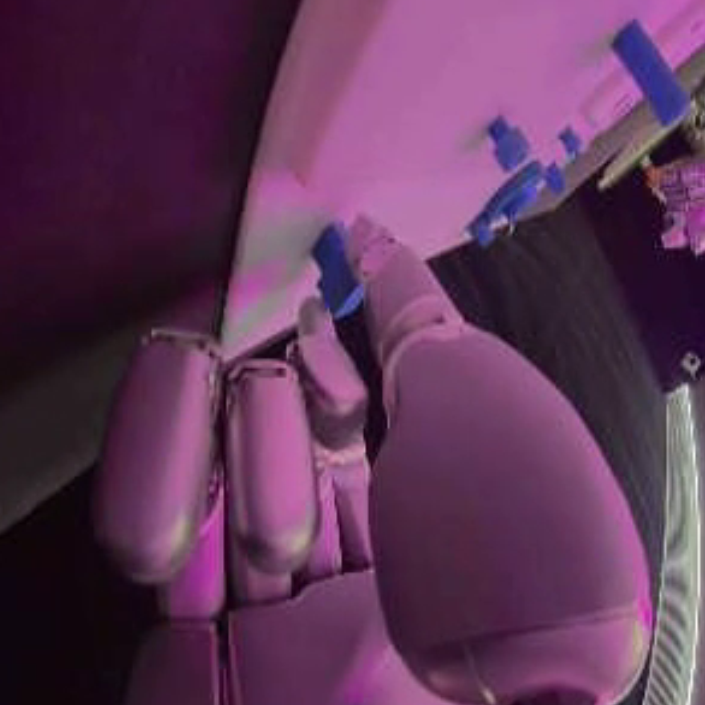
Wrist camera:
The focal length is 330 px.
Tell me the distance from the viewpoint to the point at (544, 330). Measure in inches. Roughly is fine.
The distance from the camera to the point at (544, 330) is 41 in.
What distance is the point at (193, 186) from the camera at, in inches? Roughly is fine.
The point at (193, 186) lies at roughly 3 in from the camera.
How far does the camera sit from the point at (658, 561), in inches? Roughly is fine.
The point at (658, 561) lies at roughly 39 in from the camera.
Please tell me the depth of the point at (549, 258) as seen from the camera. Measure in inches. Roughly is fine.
The point at (549, 258) sits 52 in from the camera.
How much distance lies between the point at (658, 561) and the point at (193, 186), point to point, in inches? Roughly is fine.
Measured point to point, the point at (658, 561) and the point at (193, 186) are 78 in apart.
